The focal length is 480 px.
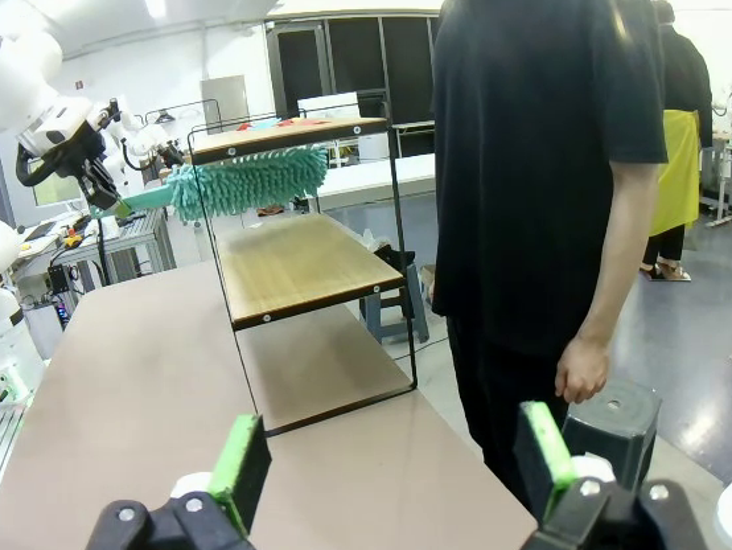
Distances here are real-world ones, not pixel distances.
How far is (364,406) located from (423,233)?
3253 mm

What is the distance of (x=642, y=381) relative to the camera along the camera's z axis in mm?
1669

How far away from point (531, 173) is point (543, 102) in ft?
0.32

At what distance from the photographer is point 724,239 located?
286.9 centimetres

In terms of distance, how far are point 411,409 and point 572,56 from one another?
484mm

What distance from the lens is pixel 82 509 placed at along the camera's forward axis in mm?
435

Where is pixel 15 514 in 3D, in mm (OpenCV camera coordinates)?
(-433, 291, 414)

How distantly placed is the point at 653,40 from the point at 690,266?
2.75m

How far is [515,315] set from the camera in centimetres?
69.0

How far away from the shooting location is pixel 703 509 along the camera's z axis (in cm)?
103.3

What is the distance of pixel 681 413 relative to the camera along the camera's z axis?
1.45 meters

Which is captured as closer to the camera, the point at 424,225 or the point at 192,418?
the point at 192,418

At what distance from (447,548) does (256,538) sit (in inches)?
7.16

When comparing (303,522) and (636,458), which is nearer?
(303,522)

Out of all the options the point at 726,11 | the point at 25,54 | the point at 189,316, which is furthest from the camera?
the point at 726,11

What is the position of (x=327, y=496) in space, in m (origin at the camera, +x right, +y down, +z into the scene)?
(-0.041, 0.226, 0.449)

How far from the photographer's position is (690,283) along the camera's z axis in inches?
93.30

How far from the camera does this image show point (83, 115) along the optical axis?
0.54 meters

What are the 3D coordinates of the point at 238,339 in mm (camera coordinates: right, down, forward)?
(-221, 110, 798)

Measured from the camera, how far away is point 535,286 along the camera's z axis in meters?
0.65

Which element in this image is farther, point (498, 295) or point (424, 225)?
point (424, 225)

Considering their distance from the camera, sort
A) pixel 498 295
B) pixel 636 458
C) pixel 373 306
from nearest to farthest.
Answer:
pixel 498 295
pixel 636 458
pixel 373 306

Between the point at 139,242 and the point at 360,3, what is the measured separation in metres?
5.32
